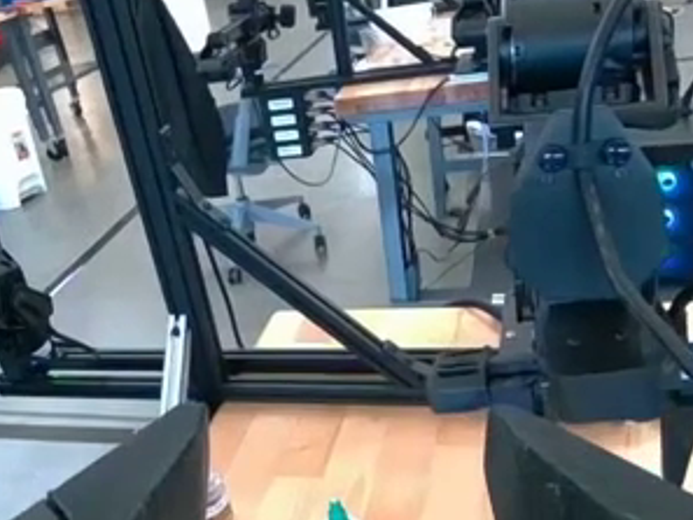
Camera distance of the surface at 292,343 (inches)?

The surface at 292,343 sits about 35.0 inches away.

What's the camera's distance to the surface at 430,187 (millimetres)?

Maybe 3147 millimetres.

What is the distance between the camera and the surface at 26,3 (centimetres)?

Its depth is about 456.1 centimetres.

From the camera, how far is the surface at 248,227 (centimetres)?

Roughly 326.7 centimetres from the viewpoint.

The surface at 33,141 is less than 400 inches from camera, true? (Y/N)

Y

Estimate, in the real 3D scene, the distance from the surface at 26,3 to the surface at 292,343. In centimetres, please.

~445.1 centimetres

